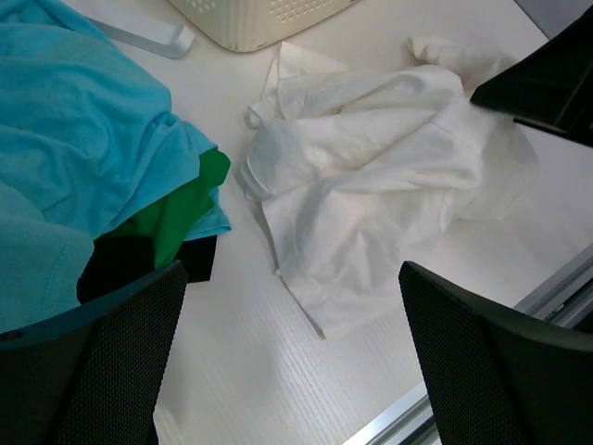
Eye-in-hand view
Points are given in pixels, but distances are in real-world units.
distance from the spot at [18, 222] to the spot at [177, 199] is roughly 15.1 centimetres
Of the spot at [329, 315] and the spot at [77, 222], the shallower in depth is the spot at [77, 222].
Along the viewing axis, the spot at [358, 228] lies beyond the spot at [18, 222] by 18.5 centimetres.
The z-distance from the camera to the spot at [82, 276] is 25.4 centimetres.
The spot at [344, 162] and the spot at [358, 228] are 6.0 centimetres apart.
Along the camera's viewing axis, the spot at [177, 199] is 28.8 centimetres out.
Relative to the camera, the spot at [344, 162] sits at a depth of 31.5 centimetres.
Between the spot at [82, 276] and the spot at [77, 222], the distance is 4.1 centimetres.
